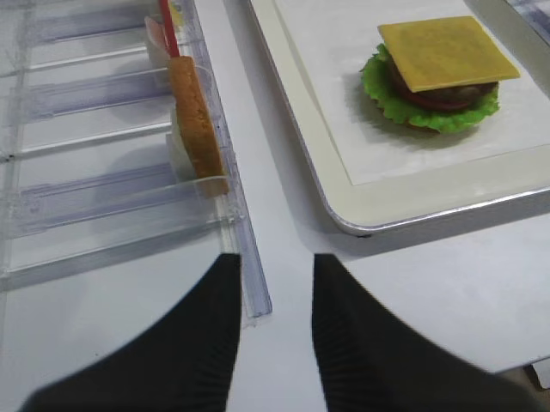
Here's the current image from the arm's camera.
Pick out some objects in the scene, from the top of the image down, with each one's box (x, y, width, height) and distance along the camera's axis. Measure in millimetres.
white paper sheet: [274, 0, 276, 185], 432 mm
white tray: [250, 0, 300, 236], 324 mm
yellow cheese slice: [168, 1, 16, 26], 458 mm
yellow cheese slice: [378, 16, 142, 77], 348 mm
green lettuce leaf: [362, 44, 137, 89], 367 mm
bread slice: [168, 57, 61, 139], 253 mm
brown burger patty: [388, 59, 110, 53], 335 mm

